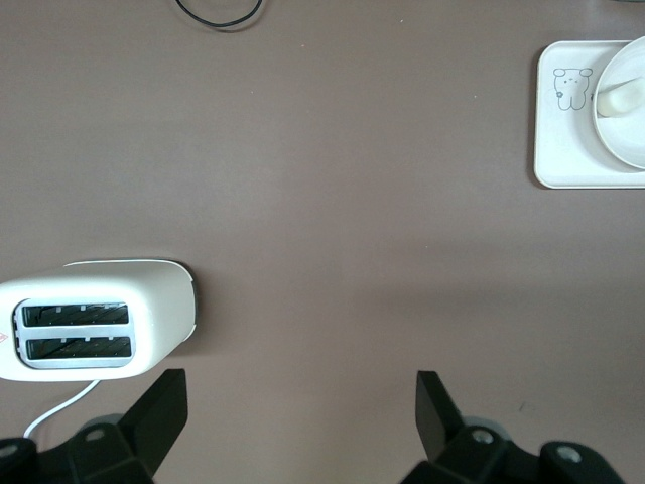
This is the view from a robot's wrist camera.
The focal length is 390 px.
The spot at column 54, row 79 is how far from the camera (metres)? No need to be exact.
0.59 m, roughly.
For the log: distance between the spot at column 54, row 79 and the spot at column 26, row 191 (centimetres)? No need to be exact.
About 18 cm apart.
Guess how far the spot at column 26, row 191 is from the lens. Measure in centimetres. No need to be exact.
61 cm.
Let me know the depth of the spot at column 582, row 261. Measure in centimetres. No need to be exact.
The depth is 63 cm.
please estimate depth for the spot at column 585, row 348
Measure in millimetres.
Around 641 mm.
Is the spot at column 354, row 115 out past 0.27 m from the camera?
yes
